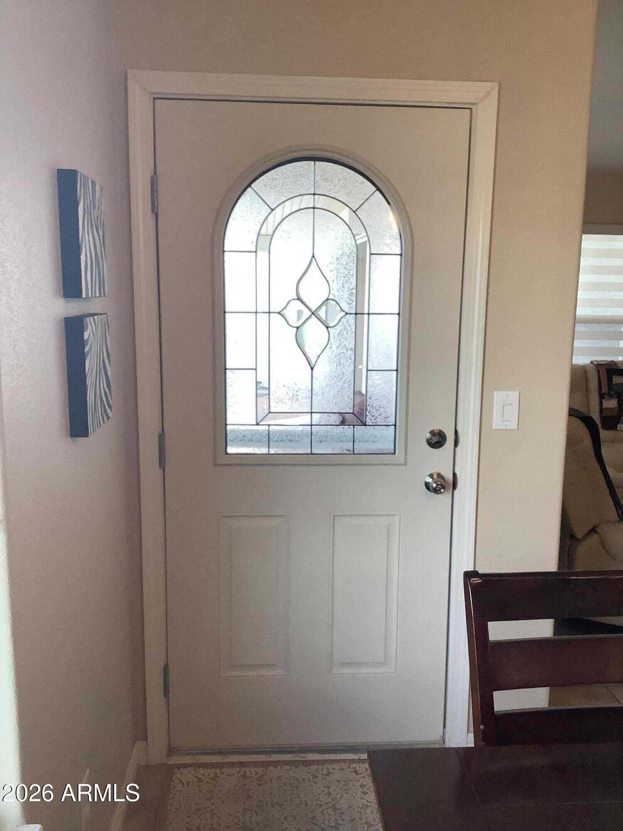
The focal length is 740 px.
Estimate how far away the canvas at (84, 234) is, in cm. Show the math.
Edge pixels: (77, 169), (83, 298)
Physical size ≈ 29.0 cm
Apparent size = sqrt((83 - 77)^2 + (298 - 169)^2) = 129 px
Distance = focal length * physical size / apparent size = 740 * 29.0 / 129 = 166.4 cm
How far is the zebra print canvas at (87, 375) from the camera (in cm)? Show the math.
Edge pixels: (84, 314), (90, 436)
Physical size ≈ 28.1 cm
Apparent size = sqrt((90 - 84)^2 + (436 - 314)^2) = 122 px
Distance = focal length * physical size / apparent size = 740 * 28.1 / 122 = 170.4 cm
